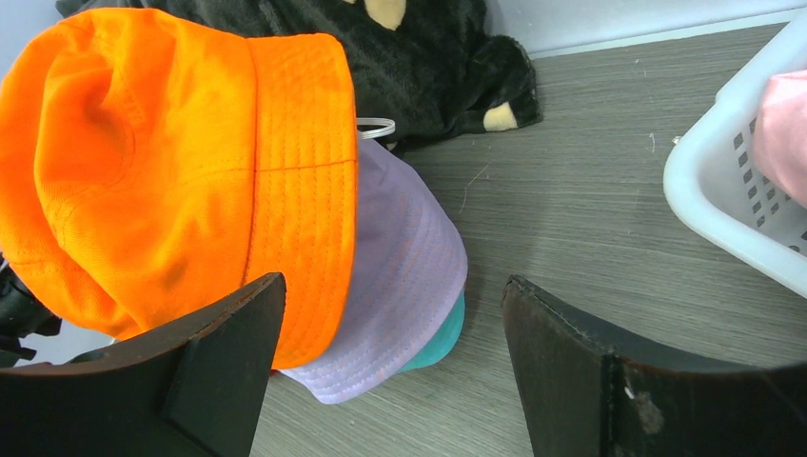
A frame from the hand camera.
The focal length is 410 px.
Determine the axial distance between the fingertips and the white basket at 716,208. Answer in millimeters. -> 43 millimeters
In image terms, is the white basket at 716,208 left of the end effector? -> no
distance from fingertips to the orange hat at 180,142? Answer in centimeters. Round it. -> 13 centimeters
